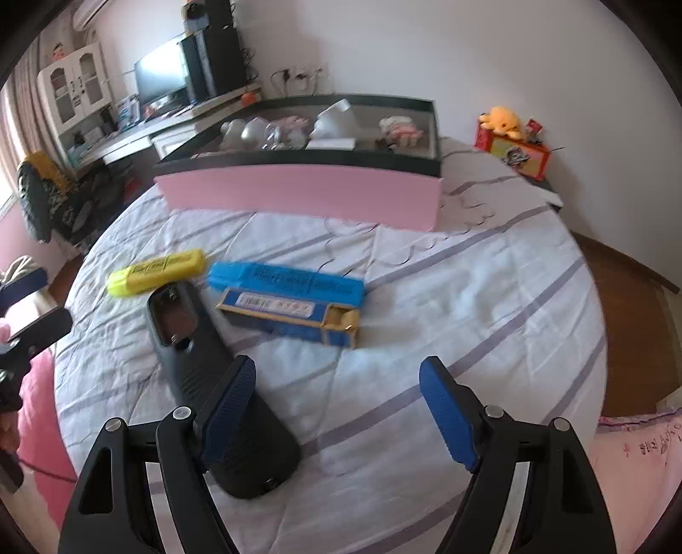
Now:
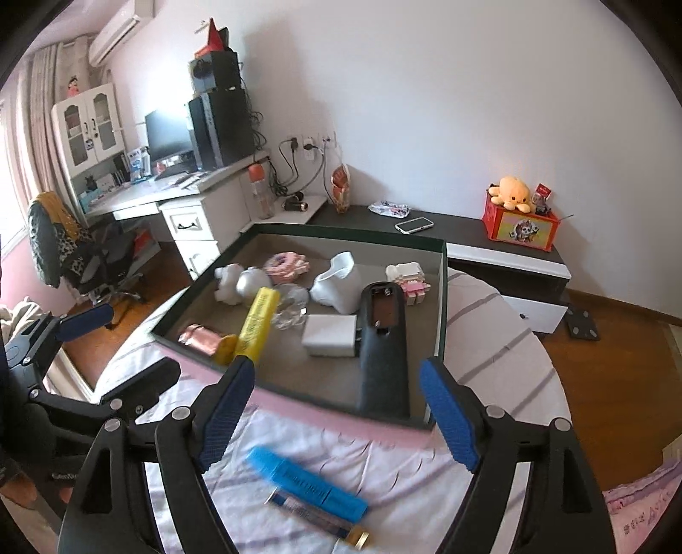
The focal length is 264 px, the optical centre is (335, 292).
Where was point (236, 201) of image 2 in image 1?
hidden
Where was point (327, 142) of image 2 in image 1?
[319, 72]
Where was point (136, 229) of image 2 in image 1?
[124, 177]
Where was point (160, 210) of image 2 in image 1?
[152, 142]
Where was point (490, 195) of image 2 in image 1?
[481, 122]
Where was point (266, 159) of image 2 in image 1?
[257, 90]
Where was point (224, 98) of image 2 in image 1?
[217, 35]
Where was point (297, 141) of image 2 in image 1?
[289, 72]
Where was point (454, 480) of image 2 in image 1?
[474, 259]
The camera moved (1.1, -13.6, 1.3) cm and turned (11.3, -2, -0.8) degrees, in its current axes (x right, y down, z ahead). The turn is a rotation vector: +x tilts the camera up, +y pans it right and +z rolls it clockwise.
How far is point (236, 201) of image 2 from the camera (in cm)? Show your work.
Same point in image 1: hidden, so can't triangulate
Estimated depth ≈ 107.6 cm
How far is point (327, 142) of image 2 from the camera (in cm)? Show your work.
Same point in image 1: (319, 72)
Lens distortion: too large to triangulate
Estimated depth ≈ 111.5 cm
